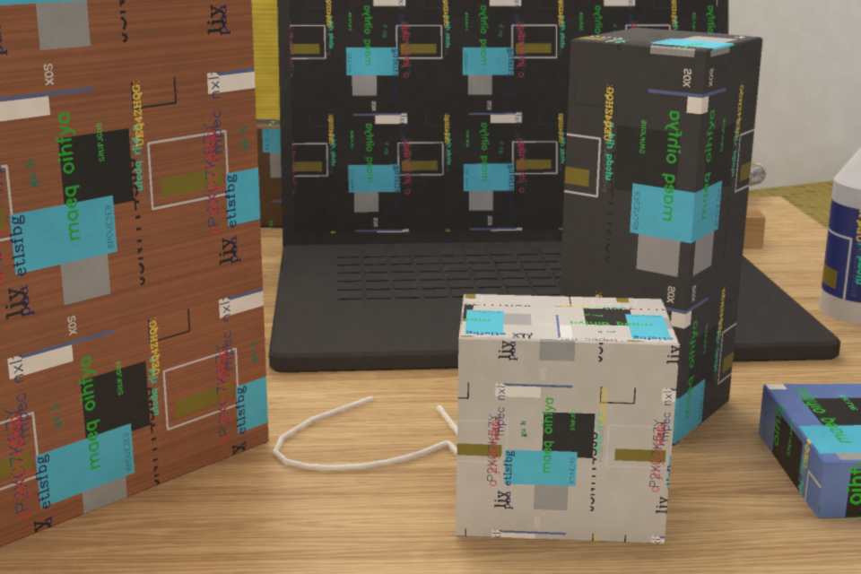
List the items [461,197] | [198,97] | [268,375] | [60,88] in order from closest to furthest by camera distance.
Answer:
[60,88], [198,97], [268,375], [461,197]

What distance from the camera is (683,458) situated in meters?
0.588

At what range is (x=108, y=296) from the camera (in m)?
0.514

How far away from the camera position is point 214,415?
1.877ft

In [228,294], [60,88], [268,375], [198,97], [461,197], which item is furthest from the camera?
[461,197]

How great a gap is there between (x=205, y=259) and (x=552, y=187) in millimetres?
420

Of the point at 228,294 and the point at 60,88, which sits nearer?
the point at 60,88

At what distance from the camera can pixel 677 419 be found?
0.596 metres

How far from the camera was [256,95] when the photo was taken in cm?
137.6

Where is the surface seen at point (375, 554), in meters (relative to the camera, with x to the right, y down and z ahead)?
(-0.023, 0.113, 0.500)

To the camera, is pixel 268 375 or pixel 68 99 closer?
pixel 68 99

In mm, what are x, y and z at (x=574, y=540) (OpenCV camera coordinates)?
(62, 110, 512)

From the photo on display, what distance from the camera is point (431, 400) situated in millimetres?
654

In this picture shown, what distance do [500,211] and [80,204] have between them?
46.3 cm

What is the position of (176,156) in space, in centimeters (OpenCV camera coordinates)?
(-11.2, -5.8, 52.3)

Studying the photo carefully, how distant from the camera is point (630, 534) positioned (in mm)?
509

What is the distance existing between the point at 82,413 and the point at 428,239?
429 millimetres

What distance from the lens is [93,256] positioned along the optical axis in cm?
50.4

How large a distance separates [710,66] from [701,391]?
17.2 centimetres

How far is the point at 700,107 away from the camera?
1.795 feet

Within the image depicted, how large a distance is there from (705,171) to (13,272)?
316mm

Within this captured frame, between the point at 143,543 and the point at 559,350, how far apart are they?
196mm
